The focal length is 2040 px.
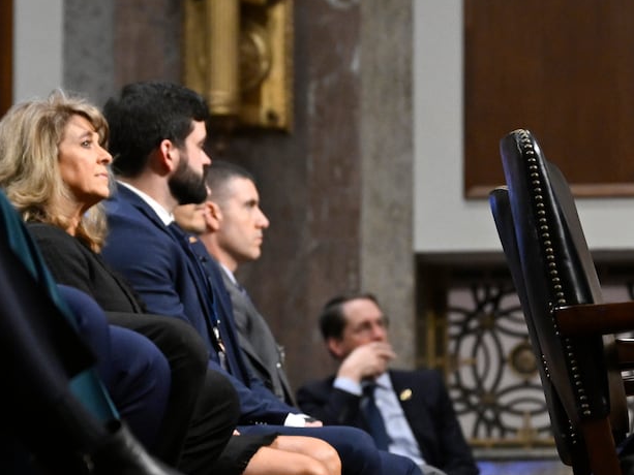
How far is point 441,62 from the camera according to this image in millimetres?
6822

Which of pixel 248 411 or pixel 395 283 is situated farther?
pixel 395 283

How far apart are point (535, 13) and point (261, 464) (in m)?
3.33

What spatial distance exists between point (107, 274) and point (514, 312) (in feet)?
10.1

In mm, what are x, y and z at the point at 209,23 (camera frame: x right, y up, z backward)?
(-358, 714, -6766)

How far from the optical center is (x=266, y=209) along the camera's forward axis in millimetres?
6861

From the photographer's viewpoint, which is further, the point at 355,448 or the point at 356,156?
the point at 356,156

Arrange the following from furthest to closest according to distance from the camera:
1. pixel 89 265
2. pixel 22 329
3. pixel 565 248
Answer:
1. pixel 89 265
2. pixel 565 248
3. pixel 22 329

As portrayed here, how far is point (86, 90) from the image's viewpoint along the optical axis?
6.84 m

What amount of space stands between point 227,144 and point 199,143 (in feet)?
6.73

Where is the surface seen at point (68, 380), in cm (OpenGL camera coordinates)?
(-26, -15, -217)

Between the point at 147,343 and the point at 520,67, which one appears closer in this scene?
the point at 147,343

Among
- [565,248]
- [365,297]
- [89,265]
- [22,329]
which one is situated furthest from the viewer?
[365,297]

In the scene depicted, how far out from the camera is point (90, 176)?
4.14 metres

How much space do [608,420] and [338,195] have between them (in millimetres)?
3953

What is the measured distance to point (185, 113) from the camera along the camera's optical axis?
476 centimetres

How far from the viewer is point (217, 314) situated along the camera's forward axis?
14.6ft

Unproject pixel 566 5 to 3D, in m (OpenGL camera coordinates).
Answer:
(0.83, 0.77, -6.80)

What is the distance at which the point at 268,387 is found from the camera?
470 cm

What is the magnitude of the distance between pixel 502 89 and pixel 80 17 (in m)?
1.45

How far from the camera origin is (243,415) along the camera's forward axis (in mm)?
4212

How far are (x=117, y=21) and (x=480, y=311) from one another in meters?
1.58

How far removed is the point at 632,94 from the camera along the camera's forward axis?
266 inches
